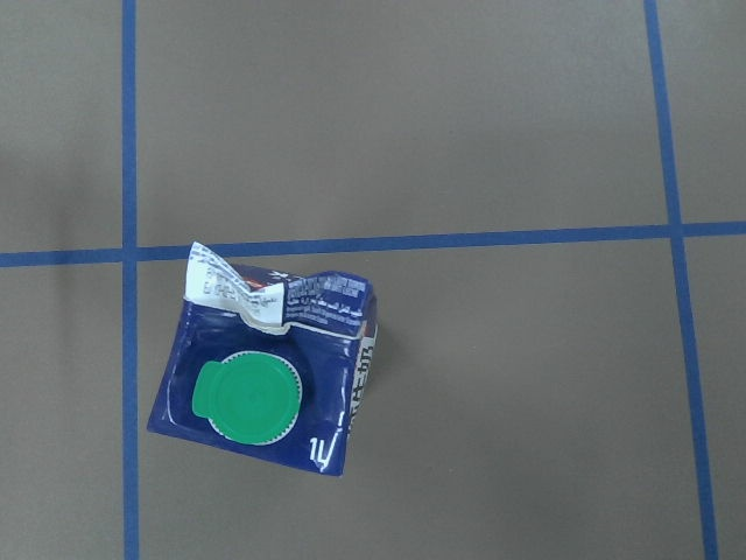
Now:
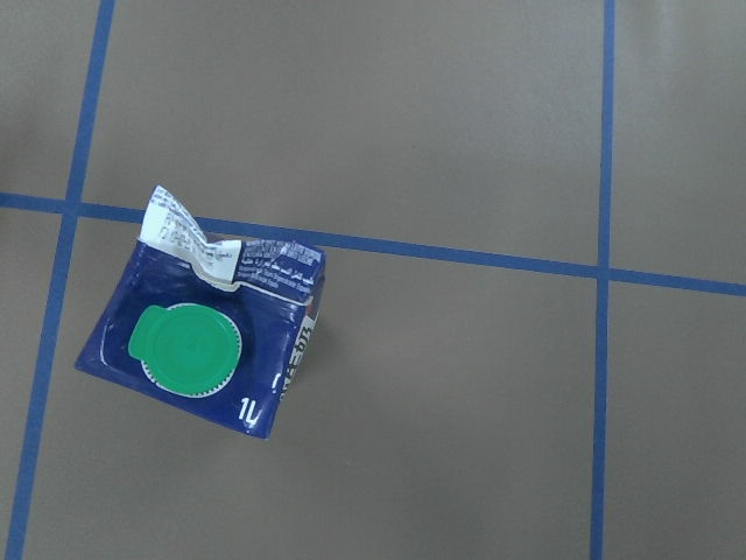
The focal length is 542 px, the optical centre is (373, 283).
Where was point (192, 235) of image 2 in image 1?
[235, 286]
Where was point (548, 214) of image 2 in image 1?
[606, 177]
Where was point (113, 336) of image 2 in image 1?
[177, 395]
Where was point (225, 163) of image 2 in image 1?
[265, 185]
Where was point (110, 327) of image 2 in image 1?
[172, 387]
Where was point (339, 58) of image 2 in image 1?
[361, 56]
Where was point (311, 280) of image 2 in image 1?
[360, 312]
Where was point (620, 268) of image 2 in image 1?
[694, 222]
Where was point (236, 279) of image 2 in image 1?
[285, 320]
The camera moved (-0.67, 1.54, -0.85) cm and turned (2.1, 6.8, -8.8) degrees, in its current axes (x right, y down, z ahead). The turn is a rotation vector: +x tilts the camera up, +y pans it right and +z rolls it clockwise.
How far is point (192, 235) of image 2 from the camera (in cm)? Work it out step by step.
Same point in image 1: (235, 286)
Lens distortion: small
With the camera's turn undone = (235, 286) rotated by (-2.1, -6.8, 8.8) degrees = (164, 279)
Disparity in y = 279 - 235 = 44 px
Pixels from centre = 279 - 283 = -4 px
Depth = (focal length * move down - pixels from centre * move ahead) / disparity = (542 * 1.54 - (-4) * (-0.85)) / 44 = (834.68 - 3.4) / 44 = 831.28 / 44 = 18.9 cm
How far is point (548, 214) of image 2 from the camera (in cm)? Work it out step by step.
Same point in image 1: (606, 177)
Lens distortion: small
With the camera's turn undone = (606, 177) rotated by (-2.1, -6.8, 8.8) degrees = (543, 232)
Disparity in y = 232 - 214 = 18 px
Pixels from centre = 232 - 283 = -51 px
Depth = (focal length * move down - pixels from centre * move ahead) / disparity = (542 * 1.54 - (-51) * (-0.85)) / 18 = (834.68 - 43.35) / 18 = 791.33 / 18 = 44.0 cm
